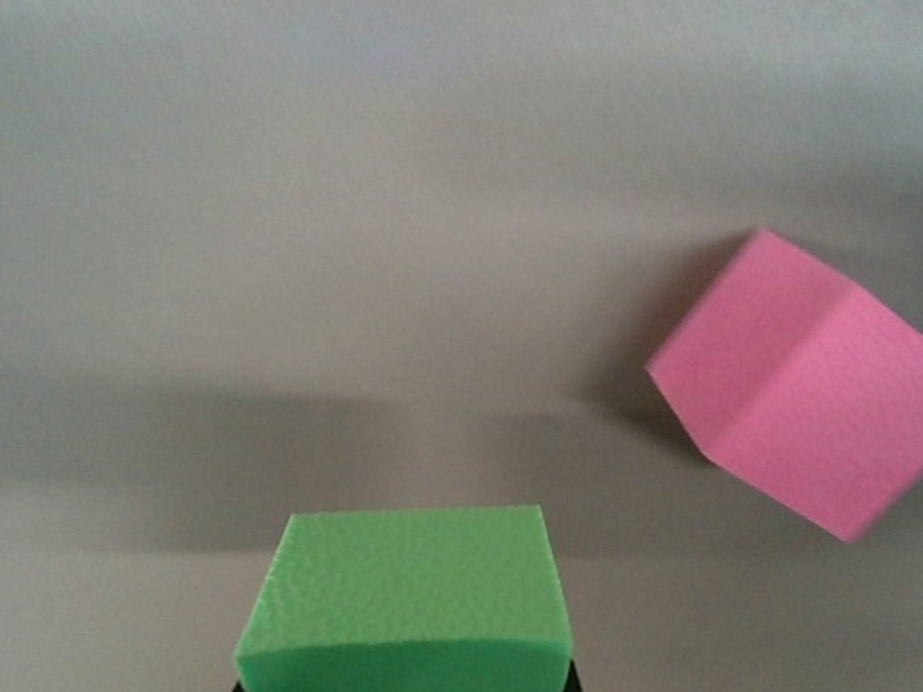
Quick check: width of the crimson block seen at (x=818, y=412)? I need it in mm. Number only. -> 59
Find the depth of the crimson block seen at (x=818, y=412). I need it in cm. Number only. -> 20.5
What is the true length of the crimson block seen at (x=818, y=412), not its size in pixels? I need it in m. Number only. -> 0.083
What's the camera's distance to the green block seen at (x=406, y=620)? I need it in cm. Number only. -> 13.7
